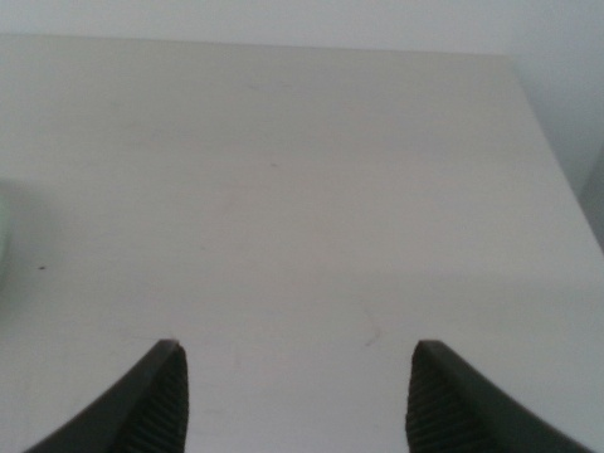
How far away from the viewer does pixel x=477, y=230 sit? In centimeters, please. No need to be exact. About 41 cm
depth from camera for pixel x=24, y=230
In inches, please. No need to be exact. About 15 in
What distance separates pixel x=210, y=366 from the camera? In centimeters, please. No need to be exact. About 30 cm
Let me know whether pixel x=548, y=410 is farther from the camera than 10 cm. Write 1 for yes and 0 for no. 1
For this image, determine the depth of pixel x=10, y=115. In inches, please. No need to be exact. About 19 in
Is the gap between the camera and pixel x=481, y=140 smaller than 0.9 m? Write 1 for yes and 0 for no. 1
